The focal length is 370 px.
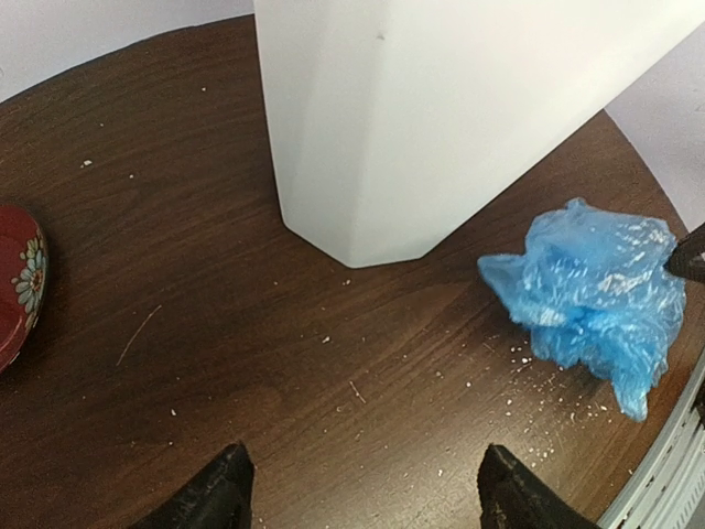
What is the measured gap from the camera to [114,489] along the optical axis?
0.612 feet

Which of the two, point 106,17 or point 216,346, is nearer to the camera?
point 216,346

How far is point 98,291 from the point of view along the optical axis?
0.767ft

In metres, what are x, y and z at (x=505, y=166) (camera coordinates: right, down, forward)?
(0.072, -0.055, 0.172)

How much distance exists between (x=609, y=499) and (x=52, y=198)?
596 mm

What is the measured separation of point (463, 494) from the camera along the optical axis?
24.2 cm

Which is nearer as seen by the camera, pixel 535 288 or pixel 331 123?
pixel 331 123

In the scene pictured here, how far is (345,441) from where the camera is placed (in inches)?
9.45

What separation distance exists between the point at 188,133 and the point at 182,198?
0.242 feet

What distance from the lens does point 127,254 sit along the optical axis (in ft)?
0.820

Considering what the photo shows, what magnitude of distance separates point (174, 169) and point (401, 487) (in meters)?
0.314

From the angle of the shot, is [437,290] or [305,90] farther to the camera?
[437,290]

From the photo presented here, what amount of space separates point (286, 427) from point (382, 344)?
0.092 metres

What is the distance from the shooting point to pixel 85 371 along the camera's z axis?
21.1cm

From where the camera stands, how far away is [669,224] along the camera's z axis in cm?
44.5

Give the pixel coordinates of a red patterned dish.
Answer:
(17, 281)

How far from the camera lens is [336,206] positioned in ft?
0.708

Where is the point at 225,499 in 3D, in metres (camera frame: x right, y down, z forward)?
(-0.033, 0.054, 0.074)
